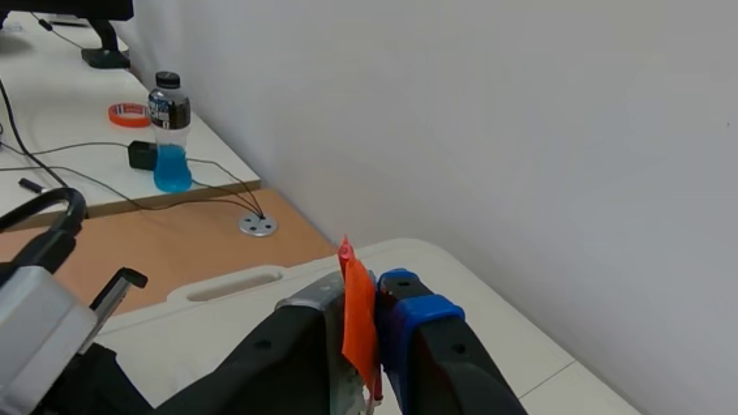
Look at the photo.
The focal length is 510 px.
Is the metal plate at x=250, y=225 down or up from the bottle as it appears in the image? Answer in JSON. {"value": "down"}
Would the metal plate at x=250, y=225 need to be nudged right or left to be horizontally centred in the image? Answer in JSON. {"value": "right"}
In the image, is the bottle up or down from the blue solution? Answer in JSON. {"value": "up"}
